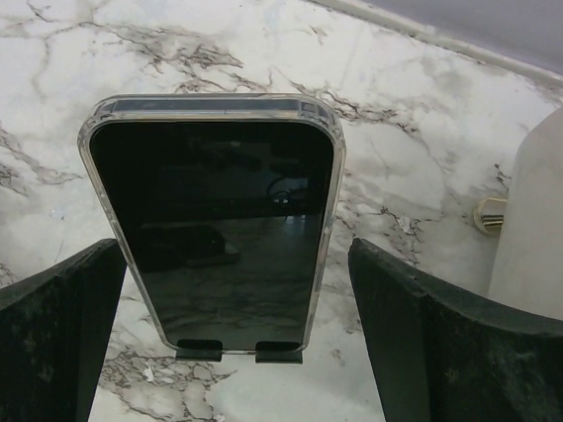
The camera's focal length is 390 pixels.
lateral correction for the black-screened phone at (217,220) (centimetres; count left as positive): 0.5
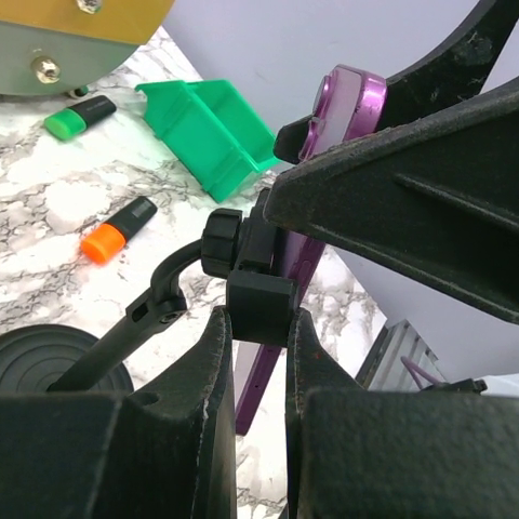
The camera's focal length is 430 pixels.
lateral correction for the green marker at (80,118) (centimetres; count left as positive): 20.3
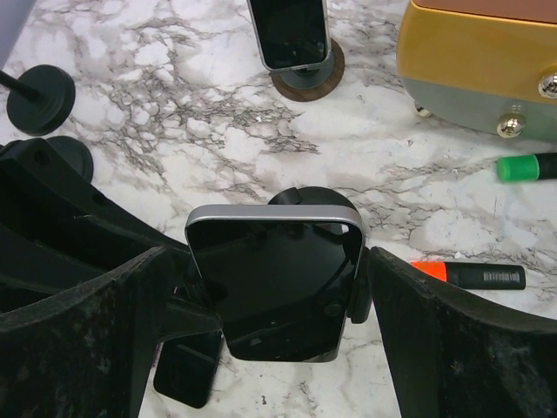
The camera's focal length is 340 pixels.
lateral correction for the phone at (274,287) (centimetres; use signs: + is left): -0.3
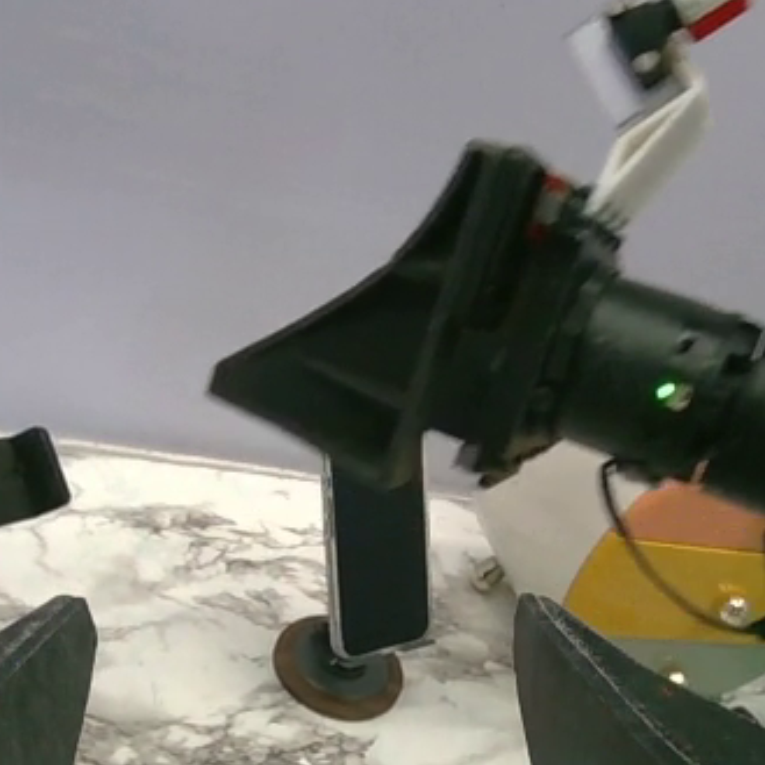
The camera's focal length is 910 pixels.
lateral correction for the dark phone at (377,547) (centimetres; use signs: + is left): -2.8
